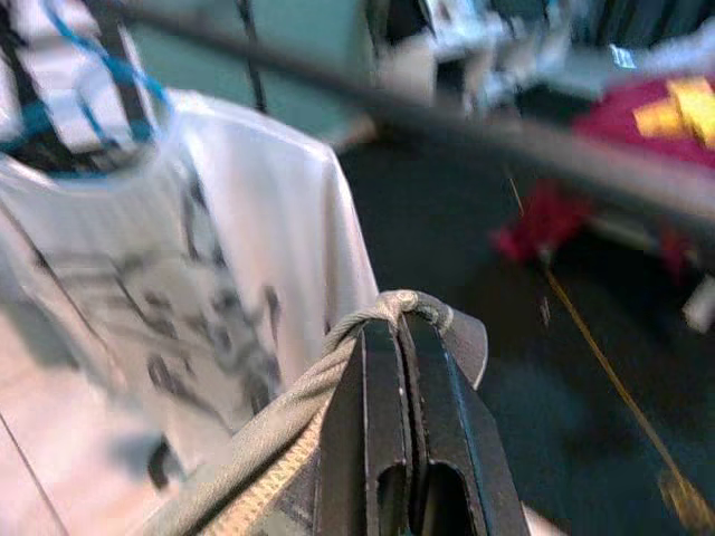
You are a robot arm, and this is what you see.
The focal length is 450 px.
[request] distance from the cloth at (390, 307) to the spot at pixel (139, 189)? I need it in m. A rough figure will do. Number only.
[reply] 0.39
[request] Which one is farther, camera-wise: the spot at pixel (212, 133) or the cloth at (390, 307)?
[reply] spot at pixel (212, 133)
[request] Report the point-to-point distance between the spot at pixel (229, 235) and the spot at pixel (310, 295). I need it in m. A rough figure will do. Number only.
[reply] 0.10
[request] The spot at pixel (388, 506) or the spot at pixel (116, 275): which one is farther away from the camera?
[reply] spot at pixel (116, 275)
